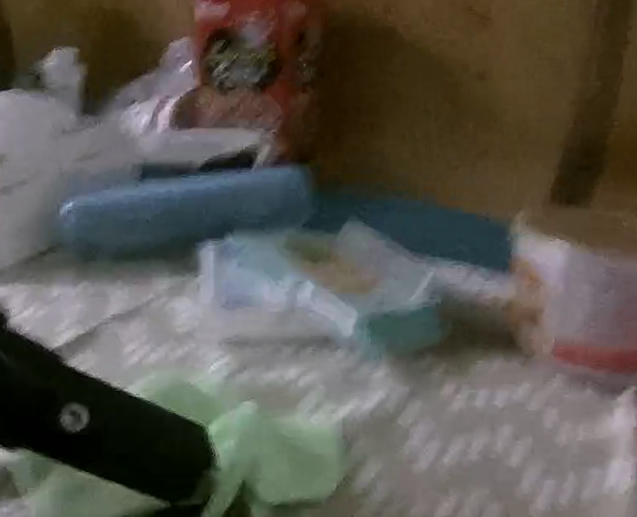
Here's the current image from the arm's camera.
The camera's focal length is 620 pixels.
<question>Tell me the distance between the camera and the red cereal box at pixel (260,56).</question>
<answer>roughly 479 mm</answer>
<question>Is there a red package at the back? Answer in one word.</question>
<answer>Yes</answer>
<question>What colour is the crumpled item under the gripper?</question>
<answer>Light green</answer>
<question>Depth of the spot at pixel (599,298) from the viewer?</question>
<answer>roughly 217 mm</answer>
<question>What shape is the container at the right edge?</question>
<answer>It is roughly cylindrical.</answer>
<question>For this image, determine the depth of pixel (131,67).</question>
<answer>roughly 649 mm</answer>
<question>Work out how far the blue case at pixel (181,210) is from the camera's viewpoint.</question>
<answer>roughly 315 mm</answer>
